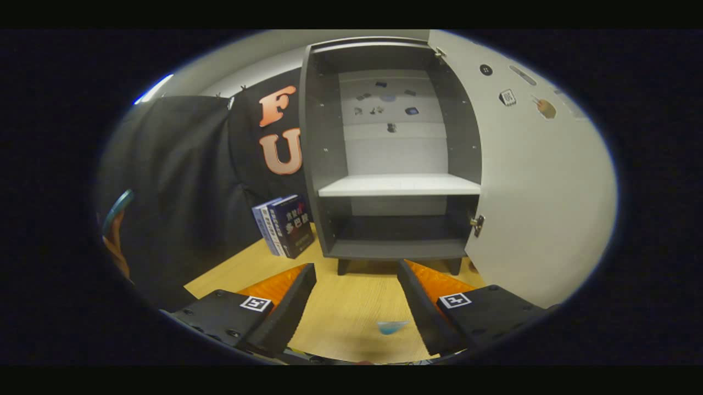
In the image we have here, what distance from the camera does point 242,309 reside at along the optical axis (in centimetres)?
6.0

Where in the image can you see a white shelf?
(400, 185)

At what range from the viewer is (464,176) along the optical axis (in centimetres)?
48.9

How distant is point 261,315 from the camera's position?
6.0 cm

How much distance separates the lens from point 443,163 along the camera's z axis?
2.214 feet

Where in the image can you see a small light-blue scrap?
(391,327)

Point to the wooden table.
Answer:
[351, 307]

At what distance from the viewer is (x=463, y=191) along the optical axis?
382mm

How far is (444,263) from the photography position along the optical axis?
52.7 cm

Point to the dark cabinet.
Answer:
[392, 249]
